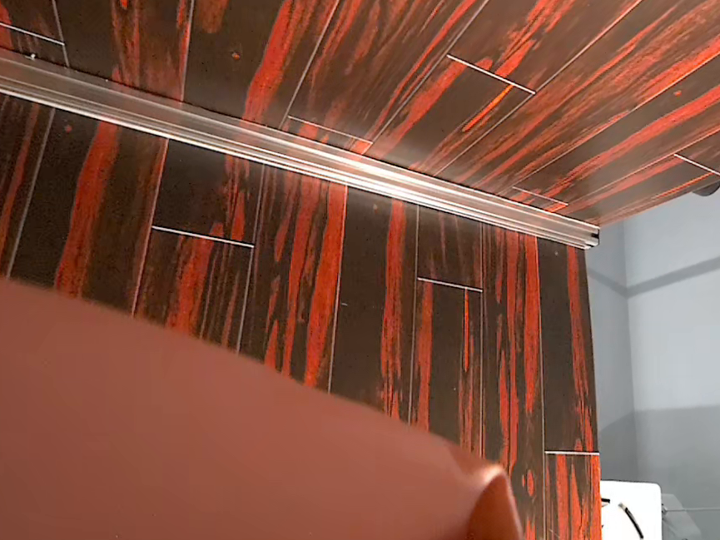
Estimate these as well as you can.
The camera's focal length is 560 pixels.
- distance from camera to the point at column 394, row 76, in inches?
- Somewhere near 24.5 in.
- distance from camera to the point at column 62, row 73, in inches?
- Somewhere near 28.6 in.
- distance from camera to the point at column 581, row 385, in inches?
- Somewhere near 34.4 in.
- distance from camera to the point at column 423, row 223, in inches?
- Somewhere near 34.0 in.
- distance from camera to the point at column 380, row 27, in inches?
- Somewhere near 21.8 in.
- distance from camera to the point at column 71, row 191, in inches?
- Somewhere near 28.7 in.
